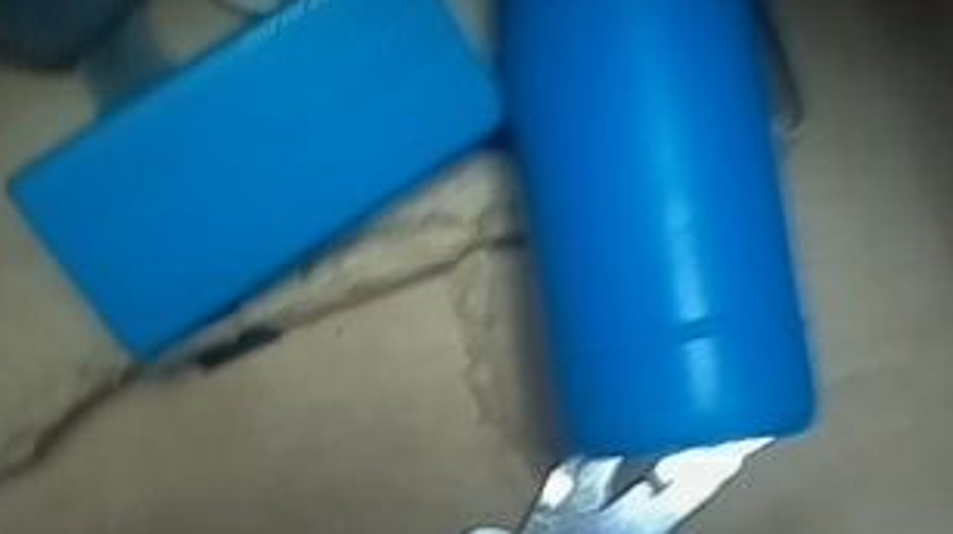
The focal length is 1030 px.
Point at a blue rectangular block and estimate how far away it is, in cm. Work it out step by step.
Position in the image: (200, 190)
Opposite edges: (69, 275), (458, 25)
Span in the image = √((458 - 69)² + (275 - 25)²) = 462 px
Real span ≈ 6.0 cm
Depth = focal length × real span / span in the image = 1030 × 6.0 / 462 = 13.4 cm
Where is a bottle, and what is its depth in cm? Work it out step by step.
Position in the image: (634, 88)
Opposite edges: (502, 66), (763, 27)
Span in the image = √((763 - 502)² + (66 - 27)²) = 264 px
Real span ≈ 3.2 cm
Depth = focal length × real span / span in the image = 1030 × 3.2 / 264 = 12.5 cm
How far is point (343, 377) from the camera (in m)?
0.155
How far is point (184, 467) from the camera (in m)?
0.156
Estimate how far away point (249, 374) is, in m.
0.155
